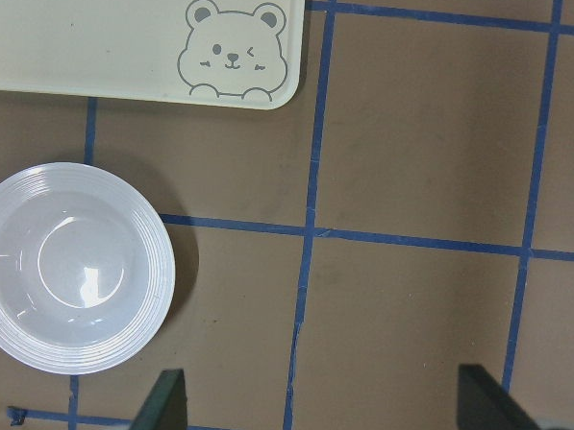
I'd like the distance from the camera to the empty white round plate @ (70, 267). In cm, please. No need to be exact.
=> 49 centimeters
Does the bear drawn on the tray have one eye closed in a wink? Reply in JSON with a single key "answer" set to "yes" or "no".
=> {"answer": "yes"}
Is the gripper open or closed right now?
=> The gripper is open.
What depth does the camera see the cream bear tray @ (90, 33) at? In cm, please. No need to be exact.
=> 47 centimeters
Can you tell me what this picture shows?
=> A white round plate and part of a cream tray with a bear drawing sit on a brown surface marked with a grid of blue lines, with dark gripper fingers at the bottom edge.
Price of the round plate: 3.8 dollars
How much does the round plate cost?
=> The round plate costs 3.8 dollars.
